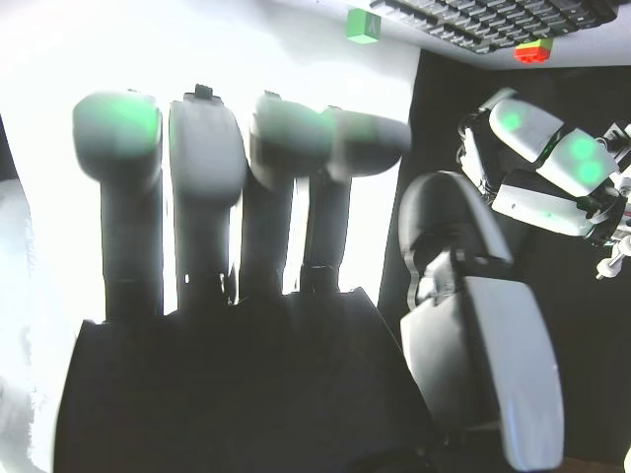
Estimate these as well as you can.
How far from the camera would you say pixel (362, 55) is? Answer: 49.6 cm.
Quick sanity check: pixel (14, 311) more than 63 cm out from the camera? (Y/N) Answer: N.
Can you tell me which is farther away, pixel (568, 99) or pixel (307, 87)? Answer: Pixel (568, 99).
